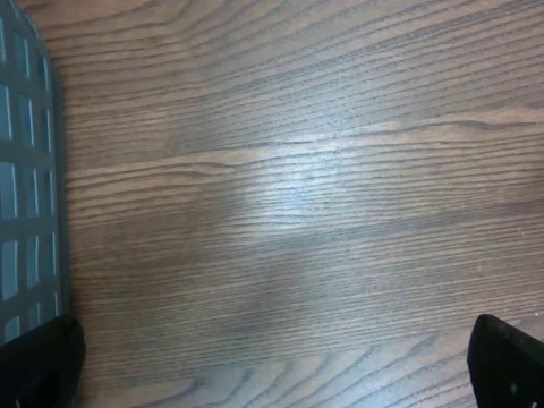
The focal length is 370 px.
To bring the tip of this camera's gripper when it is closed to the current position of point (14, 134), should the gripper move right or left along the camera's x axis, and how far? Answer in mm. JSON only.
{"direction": "left", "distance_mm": 128}

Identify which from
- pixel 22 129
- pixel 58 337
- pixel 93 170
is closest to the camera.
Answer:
pixel 58 337

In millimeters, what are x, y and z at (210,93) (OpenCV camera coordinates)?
(-45, -80, 265)

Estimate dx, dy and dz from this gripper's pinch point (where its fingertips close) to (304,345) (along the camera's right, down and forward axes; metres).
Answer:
(0.025, 0.070, 0.176)

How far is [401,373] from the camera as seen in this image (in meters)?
0.276

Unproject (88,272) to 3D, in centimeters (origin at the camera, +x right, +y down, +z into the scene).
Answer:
(-13.1, 4.9, 26.1)

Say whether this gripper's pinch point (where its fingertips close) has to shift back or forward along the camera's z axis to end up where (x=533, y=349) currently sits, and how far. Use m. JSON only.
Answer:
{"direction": "back", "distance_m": 0.023}

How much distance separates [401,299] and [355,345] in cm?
4.9

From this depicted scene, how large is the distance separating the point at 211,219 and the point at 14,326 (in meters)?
0.131

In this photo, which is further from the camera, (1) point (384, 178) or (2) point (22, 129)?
(1) point (384, 178)

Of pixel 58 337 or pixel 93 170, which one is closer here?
pixel 58 337

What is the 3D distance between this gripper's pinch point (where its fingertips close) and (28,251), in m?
0.166

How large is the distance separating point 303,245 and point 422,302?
0.101 metres

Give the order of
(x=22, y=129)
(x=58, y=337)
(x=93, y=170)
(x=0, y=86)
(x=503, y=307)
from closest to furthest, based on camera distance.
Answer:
(x=58, y=337)
(x=0, y=86)
(x=22, y=129)
(x=93, y=170)
(x=503, y=307)

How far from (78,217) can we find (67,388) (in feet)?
0.661

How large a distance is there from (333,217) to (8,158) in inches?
7.88

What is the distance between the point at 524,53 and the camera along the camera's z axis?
0.917 ft

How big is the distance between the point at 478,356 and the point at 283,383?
21.4cm

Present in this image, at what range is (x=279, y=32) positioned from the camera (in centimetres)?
26.8

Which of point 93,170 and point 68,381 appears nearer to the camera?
point 68,381

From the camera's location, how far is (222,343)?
0.878 ft

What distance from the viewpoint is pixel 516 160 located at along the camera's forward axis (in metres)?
0.280

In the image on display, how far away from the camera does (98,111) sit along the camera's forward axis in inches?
10.25

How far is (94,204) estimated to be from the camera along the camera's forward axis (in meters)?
0.261

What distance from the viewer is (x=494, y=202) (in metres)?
0.279

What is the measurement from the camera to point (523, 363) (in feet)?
0.230

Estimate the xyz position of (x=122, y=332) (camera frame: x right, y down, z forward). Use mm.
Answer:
(-107, 93, 263)
